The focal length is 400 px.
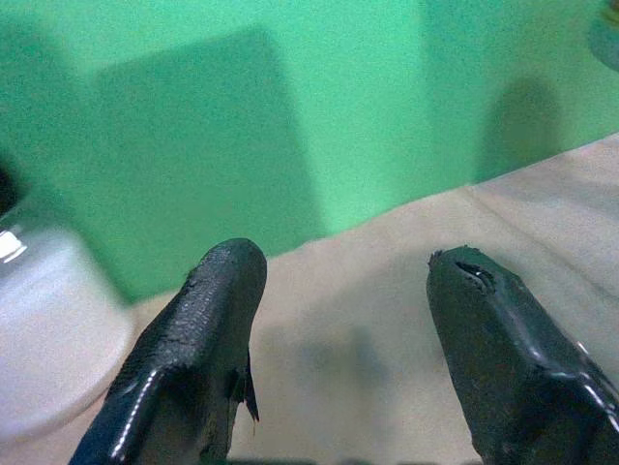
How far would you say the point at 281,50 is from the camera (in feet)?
0.90

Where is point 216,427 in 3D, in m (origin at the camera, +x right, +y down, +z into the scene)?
(-0.017, 0.035, 0.069)

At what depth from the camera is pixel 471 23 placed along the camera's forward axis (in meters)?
0.30

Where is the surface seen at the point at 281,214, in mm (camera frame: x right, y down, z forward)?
(-27, -14, 338)

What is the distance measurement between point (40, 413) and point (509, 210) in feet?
1.25

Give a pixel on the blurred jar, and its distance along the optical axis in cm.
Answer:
(49, 320), 24.3 cm

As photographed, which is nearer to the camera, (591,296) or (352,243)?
(591,296)

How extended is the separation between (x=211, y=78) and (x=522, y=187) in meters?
0.28

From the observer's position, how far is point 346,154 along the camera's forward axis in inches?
12.85

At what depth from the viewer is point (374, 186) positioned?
34.9 cm

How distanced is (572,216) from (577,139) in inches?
4.72

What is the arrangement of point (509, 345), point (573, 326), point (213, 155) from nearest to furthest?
point (509, 345), point (573, 326), point (213, 155)

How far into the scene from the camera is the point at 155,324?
67 mm

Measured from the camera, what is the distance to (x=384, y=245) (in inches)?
13.26

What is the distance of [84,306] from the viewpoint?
0.27m

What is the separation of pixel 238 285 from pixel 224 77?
23.2 cm

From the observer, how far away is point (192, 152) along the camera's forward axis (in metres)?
0.29

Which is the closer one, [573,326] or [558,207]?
[573,326]

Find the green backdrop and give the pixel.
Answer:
(289, 88)
